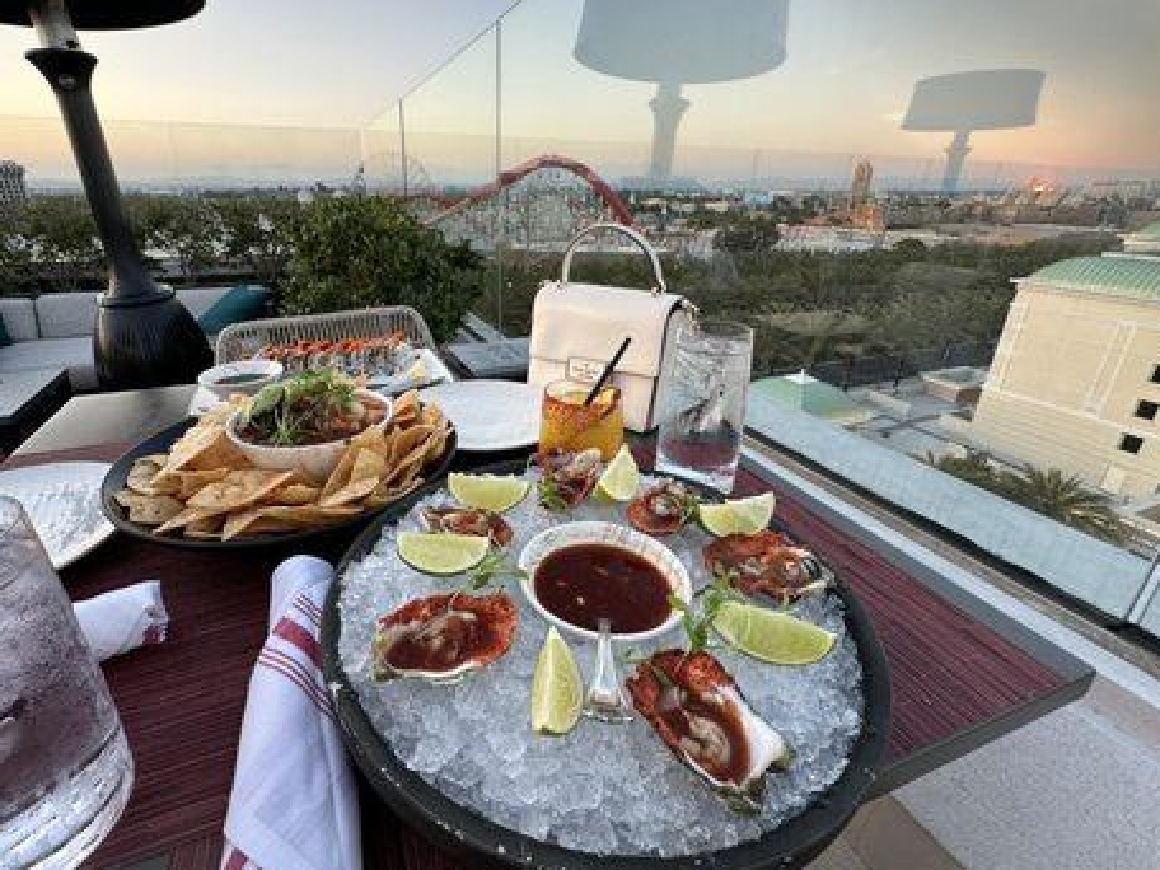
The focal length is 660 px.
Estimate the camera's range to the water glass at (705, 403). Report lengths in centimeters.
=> It's 58.3 cm away.
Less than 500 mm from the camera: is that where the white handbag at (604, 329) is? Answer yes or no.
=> No
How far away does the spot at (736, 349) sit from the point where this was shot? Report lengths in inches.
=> It's roughly 22.6 in from the lens.
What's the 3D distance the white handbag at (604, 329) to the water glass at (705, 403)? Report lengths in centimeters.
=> About 16.6 cm.
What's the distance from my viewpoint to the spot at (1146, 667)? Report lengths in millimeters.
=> The spot at (1146, 667) sits about 690 mm away.
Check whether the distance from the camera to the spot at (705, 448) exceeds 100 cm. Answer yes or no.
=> No
